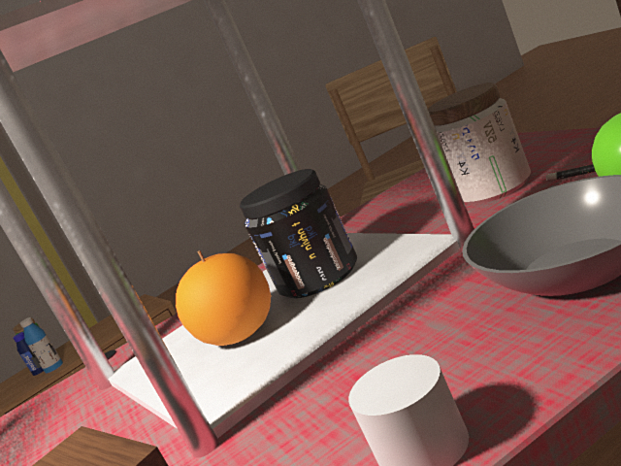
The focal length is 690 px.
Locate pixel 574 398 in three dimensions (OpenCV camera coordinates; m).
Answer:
(0.138, 0.086, 0.358)

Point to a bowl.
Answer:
(553, 239)

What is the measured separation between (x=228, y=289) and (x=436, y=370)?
9.74 inches

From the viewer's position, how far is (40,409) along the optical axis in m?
0.683

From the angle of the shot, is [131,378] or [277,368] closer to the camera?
[277,368]

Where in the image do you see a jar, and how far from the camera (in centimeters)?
(480,143), 65.2 centimeters

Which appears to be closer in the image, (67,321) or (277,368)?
(277,368)

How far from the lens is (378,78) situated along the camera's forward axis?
7.958 feet

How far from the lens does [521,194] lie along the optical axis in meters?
0.659

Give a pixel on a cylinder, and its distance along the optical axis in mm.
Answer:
(409, 414), 338 mm

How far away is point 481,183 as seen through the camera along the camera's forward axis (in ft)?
2.188

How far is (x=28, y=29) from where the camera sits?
0.440m

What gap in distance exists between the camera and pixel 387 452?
13.79 inches

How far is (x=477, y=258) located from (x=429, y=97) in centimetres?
201.6

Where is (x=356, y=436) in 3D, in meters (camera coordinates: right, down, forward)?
(0.028, 0.121, 0.410)

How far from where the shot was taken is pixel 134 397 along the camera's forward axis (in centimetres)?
59.5

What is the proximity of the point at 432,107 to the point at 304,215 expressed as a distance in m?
0.191

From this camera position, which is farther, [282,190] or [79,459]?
[282,190]

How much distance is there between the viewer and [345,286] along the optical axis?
24.11 inches

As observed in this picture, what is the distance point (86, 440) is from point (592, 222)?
1.244 ft
